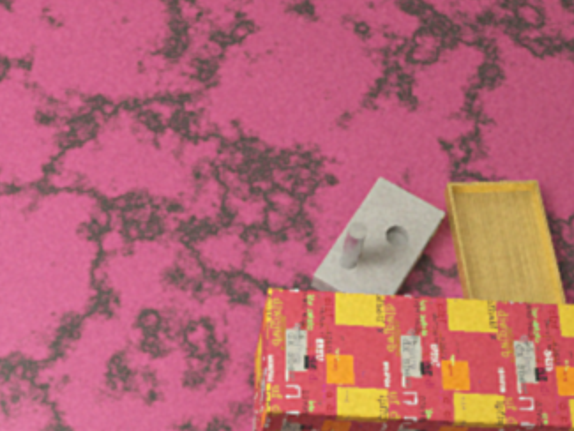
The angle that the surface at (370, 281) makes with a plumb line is 90°.
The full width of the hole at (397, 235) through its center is 1.3 cm.
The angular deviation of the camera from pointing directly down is 30°.
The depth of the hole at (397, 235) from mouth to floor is 0.7 cm.
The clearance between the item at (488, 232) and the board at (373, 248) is 0.5 cm.
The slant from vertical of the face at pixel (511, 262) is 90°.
